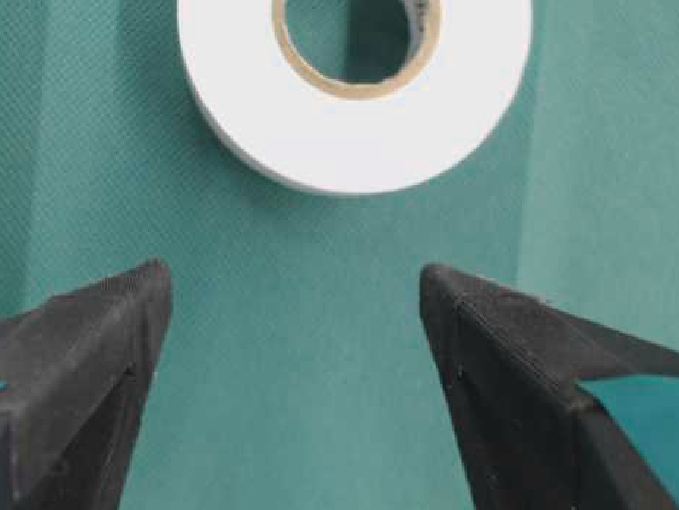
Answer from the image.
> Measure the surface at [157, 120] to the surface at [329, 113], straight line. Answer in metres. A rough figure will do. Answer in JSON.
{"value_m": 0.04}
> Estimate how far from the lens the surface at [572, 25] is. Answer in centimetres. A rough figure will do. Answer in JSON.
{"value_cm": 22}
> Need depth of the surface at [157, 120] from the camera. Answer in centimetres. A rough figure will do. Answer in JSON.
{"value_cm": 21}
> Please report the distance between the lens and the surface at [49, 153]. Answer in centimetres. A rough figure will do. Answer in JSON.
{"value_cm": 20}
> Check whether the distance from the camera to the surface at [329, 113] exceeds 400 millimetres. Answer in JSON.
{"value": false}
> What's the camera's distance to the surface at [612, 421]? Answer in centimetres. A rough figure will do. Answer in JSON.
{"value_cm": 9}
